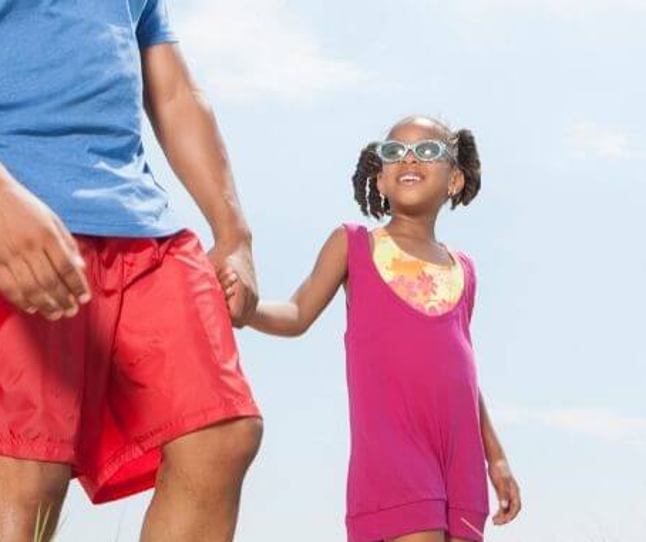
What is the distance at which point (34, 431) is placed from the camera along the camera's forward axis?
296 centimetres

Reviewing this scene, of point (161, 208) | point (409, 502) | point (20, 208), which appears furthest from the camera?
point (409, 502)

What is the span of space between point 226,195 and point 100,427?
0.62 meters

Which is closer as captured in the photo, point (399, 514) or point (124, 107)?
point (124, 107)

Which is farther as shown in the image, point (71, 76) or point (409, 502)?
point (409, 502)

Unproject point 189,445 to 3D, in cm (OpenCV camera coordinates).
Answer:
(-27, 35, 310)

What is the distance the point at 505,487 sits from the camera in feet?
14.6

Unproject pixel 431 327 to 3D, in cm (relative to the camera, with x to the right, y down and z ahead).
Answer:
(30, 16, 427)

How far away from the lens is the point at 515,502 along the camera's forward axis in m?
4.45

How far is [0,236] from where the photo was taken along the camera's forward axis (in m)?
2.69

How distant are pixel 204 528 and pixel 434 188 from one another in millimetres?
1691

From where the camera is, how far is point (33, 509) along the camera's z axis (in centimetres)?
296

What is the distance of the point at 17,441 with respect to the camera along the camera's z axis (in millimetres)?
2951

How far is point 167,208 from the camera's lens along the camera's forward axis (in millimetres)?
3259

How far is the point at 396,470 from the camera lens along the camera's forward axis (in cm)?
405

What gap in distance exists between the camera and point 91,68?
125 inches

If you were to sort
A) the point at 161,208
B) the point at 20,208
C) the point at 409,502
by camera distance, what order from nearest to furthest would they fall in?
the point at 20,208 → the point at 161,208 → the point at 409,502

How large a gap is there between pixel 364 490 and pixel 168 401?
1.12m

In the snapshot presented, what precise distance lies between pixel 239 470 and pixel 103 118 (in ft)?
2.53

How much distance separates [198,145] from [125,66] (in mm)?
312

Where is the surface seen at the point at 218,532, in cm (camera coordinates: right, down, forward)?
(-21, 53, 315)

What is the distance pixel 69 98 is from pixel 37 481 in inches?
30.1
